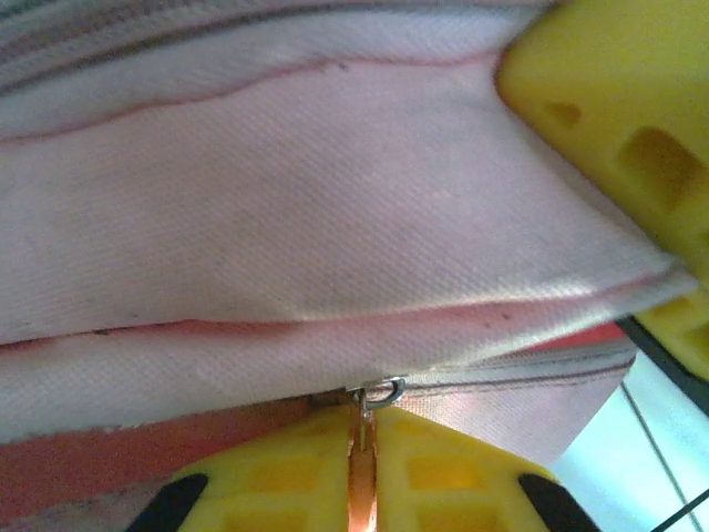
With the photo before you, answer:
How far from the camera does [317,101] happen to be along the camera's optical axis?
0.198ft

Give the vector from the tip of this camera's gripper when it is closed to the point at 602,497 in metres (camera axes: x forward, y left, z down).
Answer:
(0.168, -0.150, 0.104)

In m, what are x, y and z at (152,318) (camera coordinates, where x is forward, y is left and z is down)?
(0.068, 0.031, 0.008)

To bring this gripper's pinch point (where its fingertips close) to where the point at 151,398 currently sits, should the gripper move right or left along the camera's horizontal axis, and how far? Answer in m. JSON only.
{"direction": "left", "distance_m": 0.032}

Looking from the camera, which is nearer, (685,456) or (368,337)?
(368,337)

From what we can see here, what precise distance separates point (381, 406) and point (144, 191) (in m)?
0.056

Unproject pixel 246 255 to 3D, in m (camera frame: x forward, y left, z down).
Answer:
(0.063, 0.015, -0.002)

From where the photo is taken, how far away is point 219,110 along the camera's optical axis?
61 millimetres

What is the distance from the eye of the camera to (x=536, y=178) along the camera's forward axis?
0.211 feet

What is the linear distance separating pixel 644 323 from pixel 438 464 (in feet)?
0.134

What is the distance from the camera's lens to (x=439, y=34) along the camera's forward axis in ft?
0.204

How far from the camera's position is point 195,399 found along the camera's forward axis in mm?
67

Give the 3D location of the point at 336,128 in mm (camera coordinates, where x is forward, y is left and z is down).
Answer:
(60, 2, -19)

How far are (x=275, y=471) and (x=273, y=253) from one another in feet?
0.111

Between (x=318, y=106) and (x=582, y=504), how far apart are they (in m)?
0.290

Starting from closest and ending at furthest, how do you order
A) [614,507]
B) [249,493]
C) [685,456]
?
[249,493] < [614,507] < [685,456]

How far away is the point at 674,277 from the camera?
0.198 ft

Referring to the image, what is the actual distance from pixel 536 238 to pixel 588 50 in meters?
0.025

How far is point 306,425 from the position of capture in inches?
3.14

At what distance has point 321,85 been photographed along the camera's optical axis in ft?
0.199

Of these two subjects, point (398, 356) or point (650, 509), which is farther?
point (650, 509)

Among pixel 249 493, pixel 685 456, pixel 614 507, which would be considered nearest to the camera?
pixel 249 493

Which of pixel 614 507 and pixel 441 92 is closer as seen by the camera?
pixel 441 92

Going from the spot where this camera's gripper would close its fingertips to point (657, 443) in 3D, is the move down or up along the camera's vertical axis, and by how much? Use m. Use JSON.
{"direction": "down", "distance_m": 0.084}

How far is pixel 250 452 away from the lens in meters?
0.070

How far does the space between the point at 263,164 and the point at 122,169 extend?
0.84 inches

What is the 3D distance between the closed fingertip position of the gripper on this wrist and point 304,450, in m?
0.024
